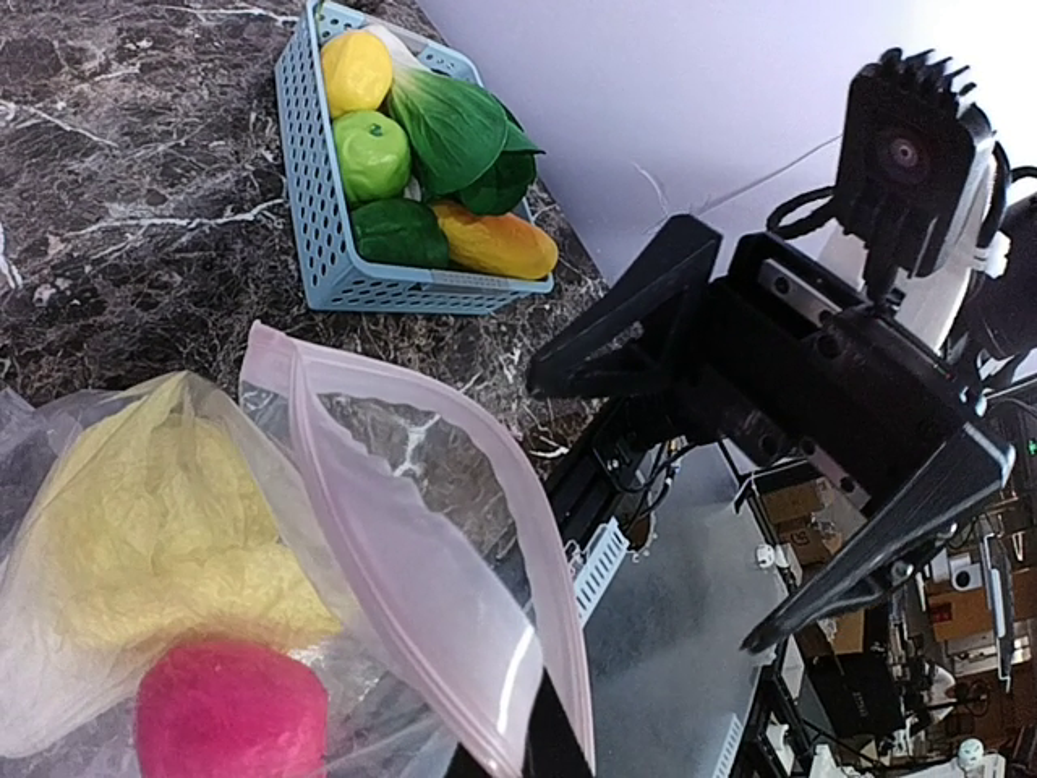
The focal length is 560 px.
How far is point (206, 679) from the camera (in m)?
0.145
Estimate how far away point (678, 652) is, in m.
0.582
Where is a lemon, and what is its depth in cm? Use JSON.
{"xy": [355, 73], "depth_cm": 36.7}
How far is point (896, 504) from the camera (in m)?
0.103
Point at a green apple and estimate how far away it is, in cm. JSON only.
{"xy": [373, 153], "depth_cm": 36.5}
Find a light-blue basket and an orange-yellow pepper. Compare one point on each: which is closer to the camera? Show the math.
Light-blue basket: at (316, 209), depth ≈ 37.0 cm
Orange-yellow pepper: at (495, 243), depth ≈ 42.8 cm
Compare the depths: 37.0 < 42.8
Closer to the camera: light-blue basket
